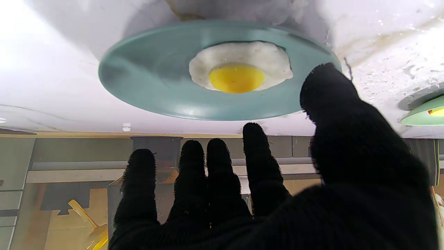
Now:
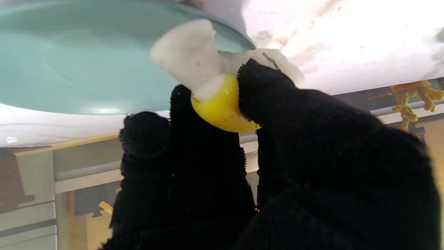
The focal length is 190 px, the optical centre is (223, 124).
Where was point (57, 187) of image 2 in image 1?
[29, 176]
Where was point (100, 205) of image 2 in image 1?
[69, 203]
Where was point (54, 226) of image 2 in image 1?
[15, 217]
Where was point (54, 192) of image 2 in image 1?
[25, 181]
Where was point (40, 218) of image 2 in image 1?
[2, 206]
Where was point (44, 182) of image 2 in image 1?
[17, 169]
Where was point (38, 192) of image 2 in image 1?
[8, 178]
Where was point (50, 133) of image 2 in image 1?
[42, 121]
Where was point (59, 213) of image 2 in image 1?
[24, 204]
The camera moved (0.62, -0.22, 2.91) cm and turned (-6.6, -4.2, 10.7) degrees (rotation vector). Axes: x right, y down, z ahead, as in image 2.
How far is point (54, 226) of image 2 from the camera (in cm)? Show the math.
In image 1: (15, 217)
Lens distortion: too large to triangulate
Depth by eye ~ 39.9 cm
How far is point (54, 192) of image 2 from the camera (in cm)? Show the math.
In image 1: (25, 181)
Lens distortion: small
With the camera's turn undone = (25, 181) rotated by (6.6, 4.2, -10.7) degrees = (68, 186)
Parallax in x = 68 - 54 = 14 px
Pixels from centre = 68 - 223 = -155 px
Depth = (focal length * move right - pixels from centre * move ahead) / parallax = (190 * 0.62 - (-155) * 2.91) / 14 = (117.8 - (-451.05)) / 14 = 568.85 / 14 = 40.6 cm
